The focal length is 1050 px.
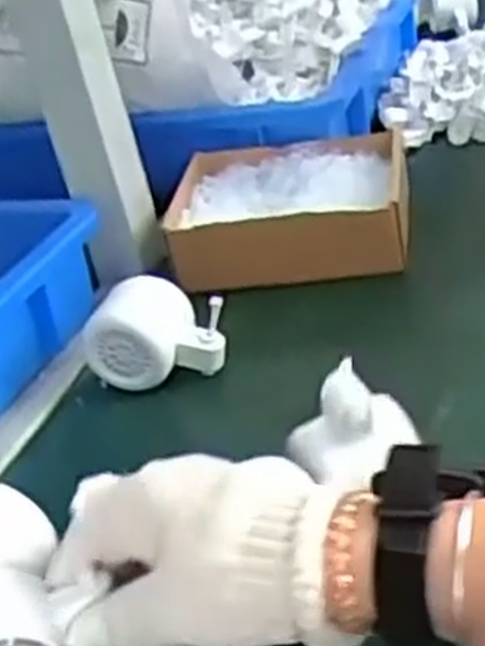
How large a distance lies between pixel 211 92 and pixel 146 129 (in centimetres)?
6.1

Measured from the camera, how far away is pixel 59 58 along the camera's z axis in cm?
75.1

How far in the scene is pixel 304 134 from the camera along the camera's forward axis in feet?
2.740

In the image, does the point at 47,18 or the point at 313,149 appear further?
the point at 313,149

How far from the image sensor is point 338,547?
0.395m

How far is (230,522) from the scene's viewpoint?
0.408 meters

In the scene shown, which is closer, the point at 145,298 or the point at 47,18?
the point at 145,298

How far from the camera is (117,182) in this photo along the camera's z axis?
2.553 feet

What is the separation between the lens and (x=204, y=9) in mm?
897

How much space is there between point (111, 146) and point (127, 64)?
10.6cm

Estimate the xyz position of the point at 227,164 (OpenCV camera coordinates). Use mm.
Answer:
(-11, -127, 850)

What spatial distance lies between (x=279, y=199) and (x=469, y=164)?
180 mm

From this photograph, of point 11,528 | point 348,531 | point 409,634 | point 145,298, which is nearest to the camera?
point 348,531

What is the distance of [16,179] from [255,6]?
0.862 feet

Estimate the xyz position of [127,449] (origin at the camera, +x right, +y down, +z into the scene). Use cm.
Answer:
(-7.3, 8.1, 68.1)

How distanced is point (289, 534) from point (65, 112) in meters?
0.462

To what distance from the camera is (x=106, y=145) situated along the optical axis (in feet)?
2.529

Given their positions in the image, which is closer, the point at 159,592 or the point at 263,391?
the point at 159,592

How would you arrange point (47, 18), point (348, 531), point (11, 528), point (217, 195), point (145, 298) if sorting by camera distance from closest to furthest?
point (348, 531) < point (11, 528) < point (145, 298) < point (47, 18) < point (217, 195)

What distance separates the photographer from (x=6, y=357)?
71.2 centimetres

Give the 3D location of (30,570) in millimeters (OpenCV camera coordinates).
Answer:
(-100, 117, 509)

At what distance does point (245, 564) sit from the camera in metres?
0.398

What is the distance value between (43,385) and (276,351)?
157mm
